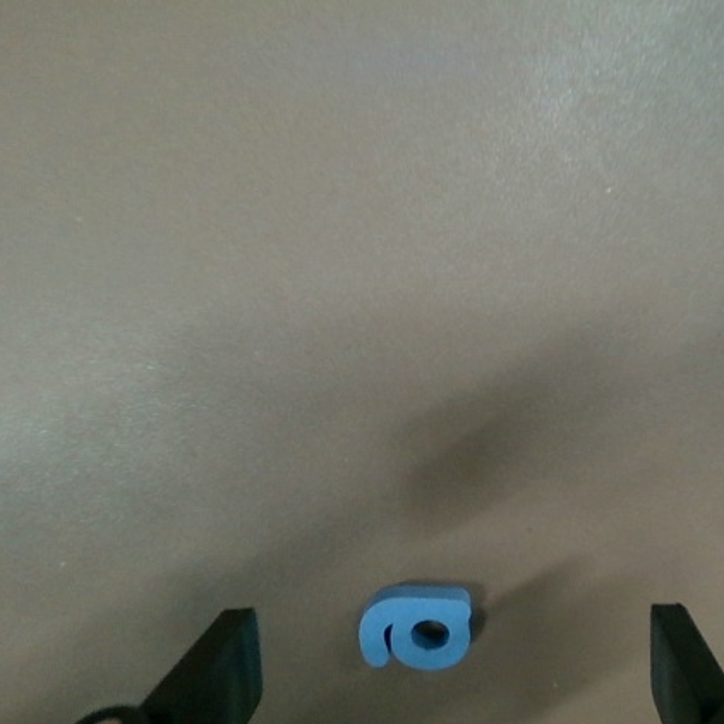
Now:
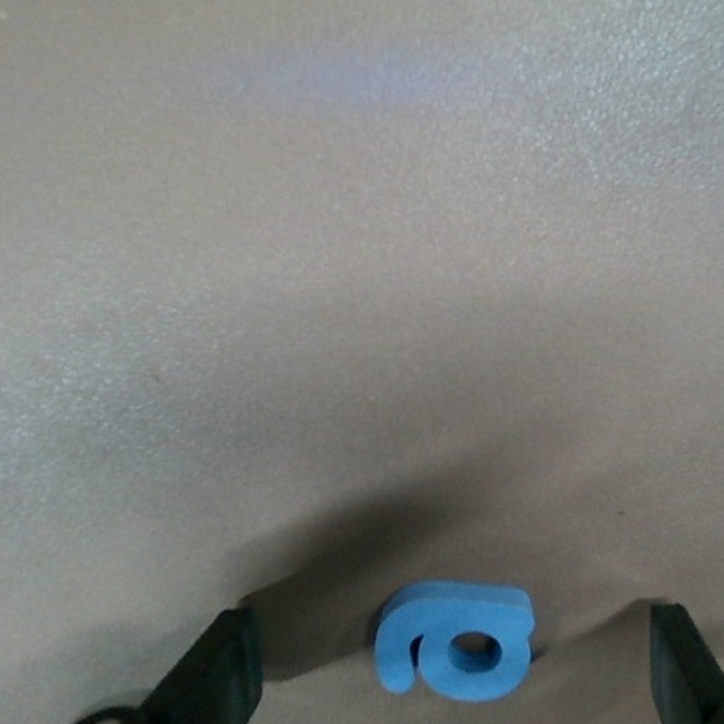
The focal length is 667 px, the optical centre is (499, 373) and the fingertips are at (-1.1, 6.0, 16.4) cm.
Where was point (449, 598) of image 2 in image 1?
[411, 597]
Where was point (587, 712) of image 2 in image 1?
[518, 675]
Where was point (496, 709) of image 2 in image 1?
[449, 674]
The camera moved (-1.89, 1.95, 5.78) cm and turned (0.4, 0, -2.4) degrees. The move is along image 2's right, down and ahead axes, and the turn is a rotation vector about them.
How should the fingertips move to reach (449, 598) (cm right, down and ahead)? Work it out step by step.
Same point in image 1: (411, 597)
Lens distortion: small
Without the rotation = (411, 597) rotated by (-0.4, 0, 2.4) degrees = (401, 598)
Disparity in x = 401 - 449 = -48 px
Pixels from centre = 401 - 499 = -98 px
Depth = (focal length · move right - pixels from centre · move ahead) / disparity = (667 · (-1.89) - (-98) · 5.78) / (-48) = (-1260.63 - (-566.44)) / (-48) = -694.19 / (-48) = 14.5 cm
Right of the camera = (x - centre x) · depth / focal length = (449 - 499) · 14.5 / 667 = -1.1 cm
Down from the camera = (y - centre y) · depth / focal length = (598 - 373) · 14.5 / 667 = 4.9 cm
Offset = (right, down, depth) - fingertips = (-1.1, 4.9, 14.5) - (-1.1, 6.0, 16.4) = (0.0, -1.1, -1.9) cm
Would the fingertips close on that exact spot? maybe
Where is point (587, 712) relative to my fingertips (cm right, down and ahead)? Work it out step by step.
Same point in image 1: (518, 675)
Lens distortion: small
Without the rotation = (518, 675) rotated by (-0.4, 0, 2.4) degrees = (505, 681)
Disparity in x = 505 - 587 = -82 px
Pixels from centre = 505 - 499 = 6 px
Depth = (focal length · move right - pixels from centre · move ahead) / disparity = (667 · (-1.89) - 6 · 5.78) / (-82) = (-1260.63 - 34.68) / (-82) = -1295.31 / (-82) = 15.8 cm
Right of the camera = (x - centre x) · depth / focal length = (587 - 499) · 15.8 / 667 = 2.1 cm
Down from the camera = (y - centre y) · depth / focal length = (712 - 373) · 15.8 / 667 = 8.0 cm
Offset = (right, down, depth) - fingertips = (2.1, 8.0, 15.8) - (-1.1, 6.0, 16.4) = (3.2, 2.0, -0.6) cm
Would the fingertips close on that exact spot? no
